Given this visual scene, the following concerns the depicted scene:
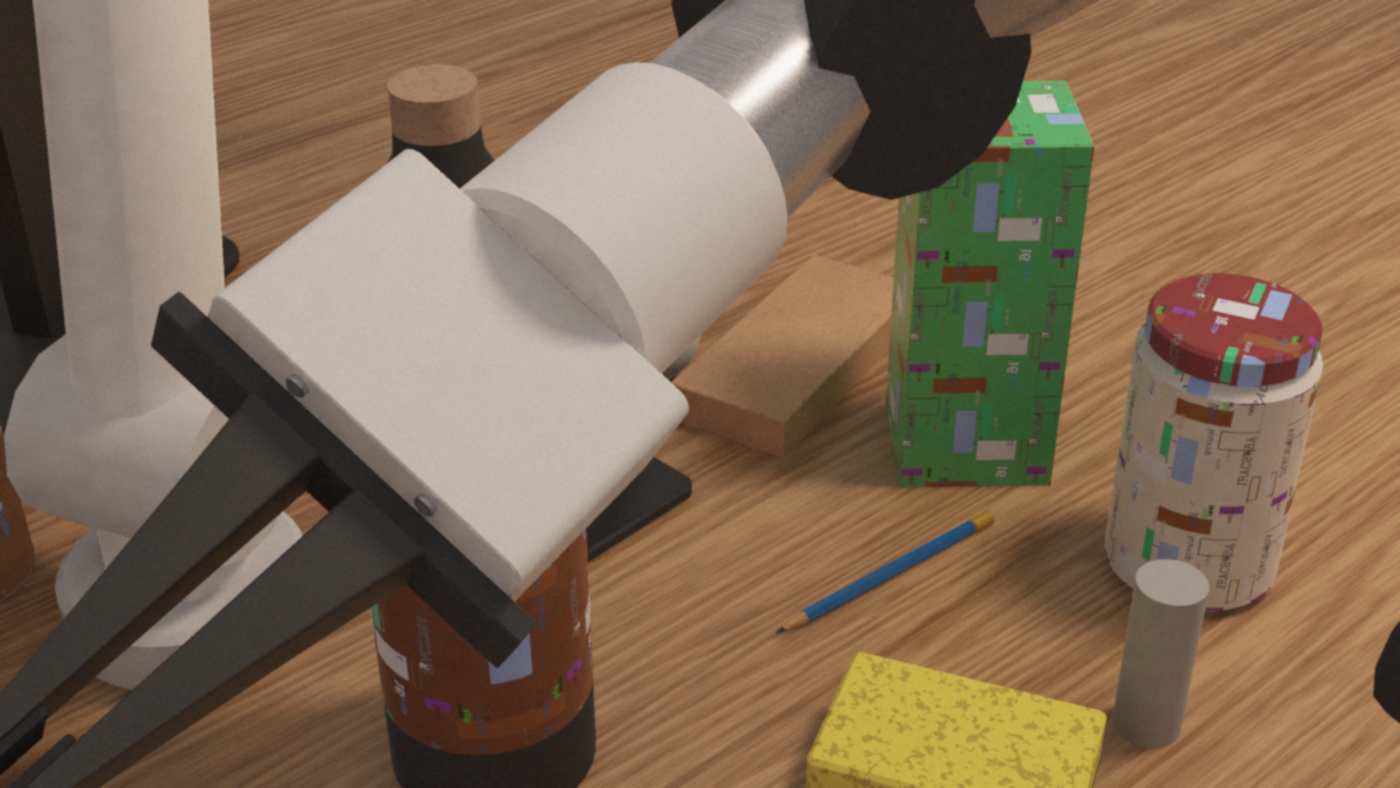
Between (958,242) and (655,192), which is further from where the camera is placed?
(958,242)

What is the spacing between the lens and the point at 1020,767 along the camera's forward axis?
0.739 metres

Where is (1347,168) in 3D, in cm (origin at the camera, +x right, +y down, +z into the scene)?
(43.5, -15.2, 123.5)

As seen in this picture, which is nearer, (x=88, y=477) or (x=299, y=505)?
(x=88, y=477)

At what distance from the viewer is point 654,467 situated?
3.104 ft

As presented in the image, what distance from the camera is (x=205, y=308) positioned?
2.508 ft

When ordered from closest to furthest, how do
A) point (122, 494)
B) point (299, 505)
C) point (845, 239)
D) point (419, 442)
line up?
point (419, 442) < point (122, 494) < point (299, 505) < point (845, 239)

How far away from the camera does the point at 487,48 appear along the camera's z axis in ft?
4.609

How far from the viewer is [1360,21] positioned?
1441 mm

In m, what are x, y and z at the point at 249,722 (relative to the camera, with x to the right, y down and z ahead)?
(-0.198, 0.144, 0.806)

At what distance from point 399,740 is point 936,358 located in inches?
12.70

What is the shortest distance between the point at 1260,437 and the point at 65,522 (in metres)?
0.578

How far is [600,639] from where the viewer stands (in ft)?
2.788

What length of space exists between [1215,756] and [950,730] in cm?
12.3

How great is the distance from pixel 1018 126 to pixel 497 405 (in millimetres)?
538

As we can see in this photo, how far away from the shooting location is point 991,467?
937mm

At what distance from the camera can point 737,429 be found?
97.2cm
